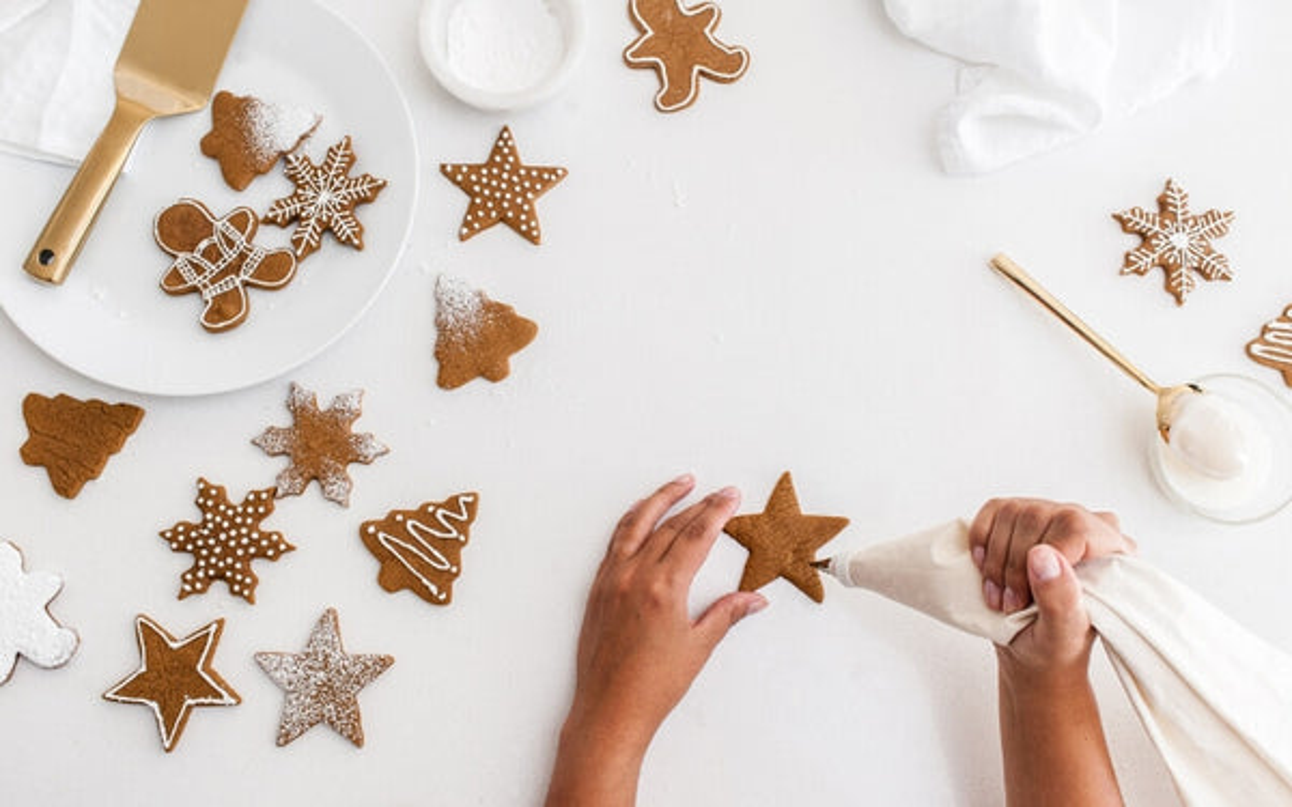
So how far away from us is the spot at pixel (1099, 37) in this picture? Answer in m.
0.92 metres

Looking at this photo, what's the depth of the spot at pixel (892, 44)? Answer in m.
0.94 metres

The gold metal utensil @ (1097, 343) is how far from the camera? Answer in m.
0.91 metres

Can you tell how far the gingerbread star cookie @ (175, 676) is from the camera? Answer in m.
0.86 metres

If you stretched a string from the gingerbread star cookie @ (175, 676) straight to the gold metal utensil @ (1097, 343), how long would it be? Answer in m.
0.55 metres

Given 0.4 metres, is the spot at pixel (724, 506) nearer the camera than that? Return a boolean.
false

